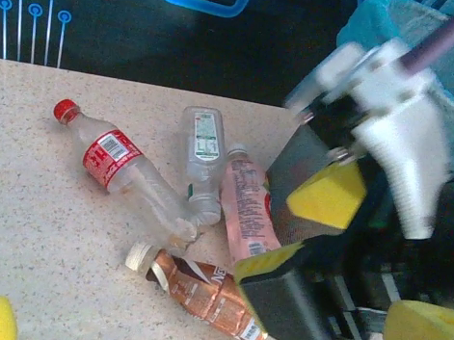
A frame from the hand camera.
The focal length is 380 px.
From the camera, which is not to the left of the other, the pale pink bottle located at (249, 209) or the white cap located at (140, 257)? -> the pale pink bottle
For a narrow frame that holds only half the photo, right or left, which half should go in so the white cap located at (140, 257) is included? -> left
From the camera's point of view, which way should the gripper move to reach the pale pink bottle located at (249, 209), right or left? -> right
